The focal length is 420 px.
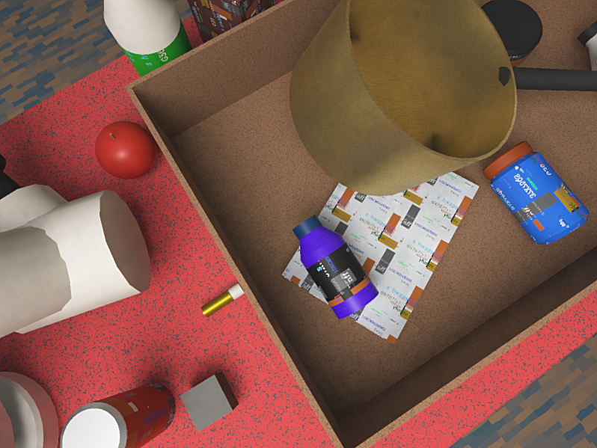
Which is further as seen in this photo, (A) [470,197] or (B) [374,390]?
(A) [470,197]

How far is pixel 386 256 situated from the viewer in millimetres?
474

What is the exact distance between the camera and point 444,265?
19.07 inches

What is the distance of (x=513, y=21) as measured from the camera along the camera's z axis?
523mm

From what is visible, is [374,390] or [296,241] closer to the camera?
[374,390]

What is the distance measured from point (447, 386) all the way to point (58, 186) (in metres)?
0.493

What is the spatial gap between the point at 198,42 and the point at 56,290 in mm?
379

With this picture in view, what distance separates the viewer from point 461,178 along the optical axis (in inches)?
19.48

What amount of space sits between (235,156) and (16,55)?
164.8 cm

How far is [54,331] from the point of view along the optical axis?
0.479 meters

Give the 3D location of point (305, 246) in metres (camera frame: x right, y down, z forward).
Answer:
(0.007, 0.023, 0.427)

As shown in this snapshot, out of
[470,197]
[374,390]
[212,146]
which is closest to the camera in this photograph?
[374,390]

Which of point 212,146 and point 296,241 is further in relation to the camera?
point 212,146

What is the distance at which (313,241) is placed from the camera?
423mm

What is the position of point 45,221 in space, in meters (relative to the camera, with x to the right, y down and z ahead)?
(-0.228, -0.002, 0.377)

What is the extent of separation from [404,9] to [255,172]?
246 millimetres

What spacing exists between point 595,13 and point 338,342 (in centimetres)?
55.5

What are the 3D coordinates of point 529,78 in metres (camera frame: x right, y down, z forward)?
(0.236, -0.149, 0.428)

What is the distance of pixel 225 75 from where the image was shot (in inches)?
19.11

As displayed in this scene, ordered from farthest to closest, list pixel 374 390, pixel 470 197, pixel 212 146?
pixel 212 146, pixel 470 197, pixel 374 390

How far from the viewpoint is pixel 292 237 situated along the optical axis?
1.631 ft

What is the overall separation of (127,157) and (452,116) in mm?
375

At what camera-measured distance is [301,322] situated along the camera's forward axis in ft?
1.550
